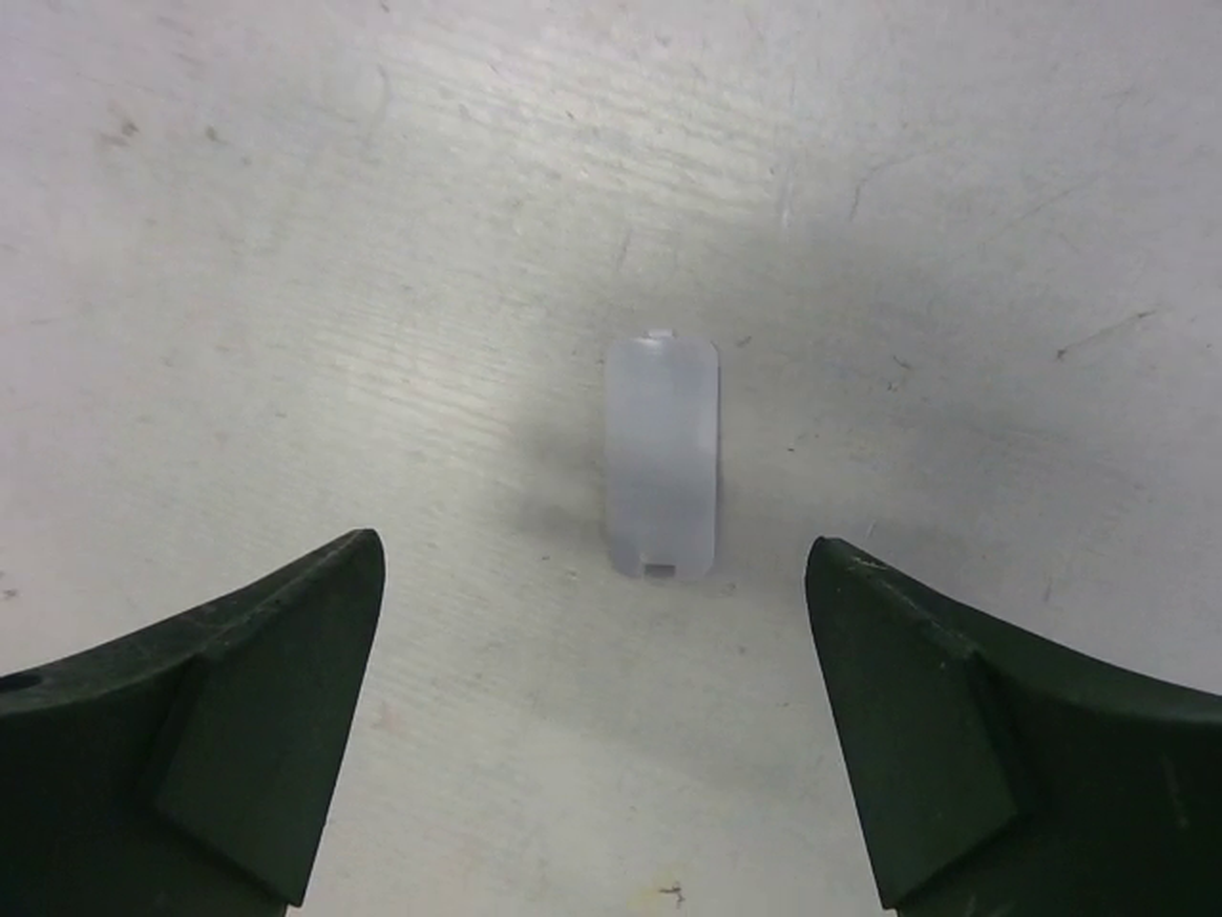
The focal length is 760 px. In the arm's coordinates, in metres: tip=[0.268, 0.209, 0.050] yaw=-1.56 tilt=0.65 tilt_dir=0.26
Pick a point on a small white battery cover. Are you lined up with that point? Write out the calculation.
Small white battery cover: at (663, 377)
Spot straight below the gripper: (628, 484)
Gap right in the image ≈ 0.008 m
Gap up in the image ≈ 0.028 m
Image right, in the arm's axes = (cos(yaw), sin(yaw)) = (cos(-1.56), sin(-1.56)) = (0.011, -1.000)
Image up, in the arm's axes = (-sin(yaw), cos(yaw)) = (1.000, 0.011)
Move = gap right × image right + gap up × image up = 0.008 × (0.011, -1.000) + 0.028 × (1.000, 0.011) = (0.028, -0.008) m
Target = tip + move = (0.268, 0.209) + (0.028, -0.008) = (0.296, 0.201) m
Length of the move = √(0.028² + (-0.008)²) = 0.029 m
Lined up (within 0.02 m)? 0.029 ≥ 0.02, so no
